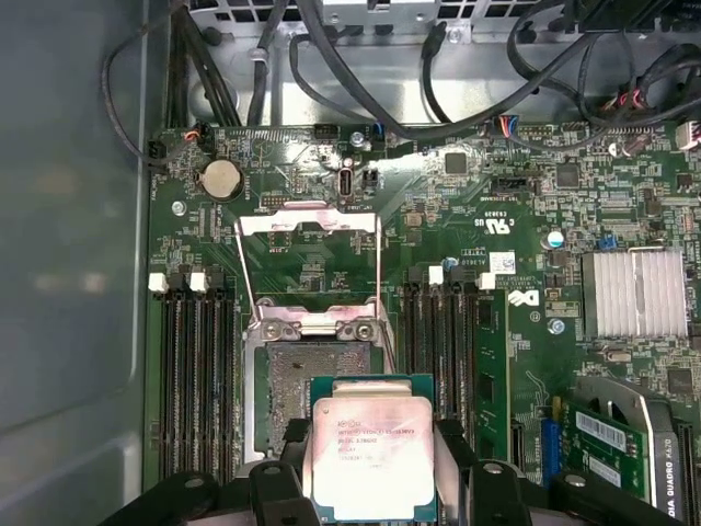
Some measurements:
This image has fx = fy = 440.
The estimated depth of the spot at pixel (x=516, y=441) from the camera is 8.4 inches.
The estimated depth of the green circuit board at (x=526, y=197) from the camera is 8.9 inches.
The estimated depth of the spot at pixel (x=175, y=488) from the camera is 4.1 inches.
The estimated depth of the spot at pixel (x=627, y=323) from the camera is 8.3 inches.
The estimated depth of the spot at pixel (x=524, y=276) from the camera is 8.7 inches.
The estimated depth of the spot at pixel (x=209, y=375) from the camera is 8.6 inches.
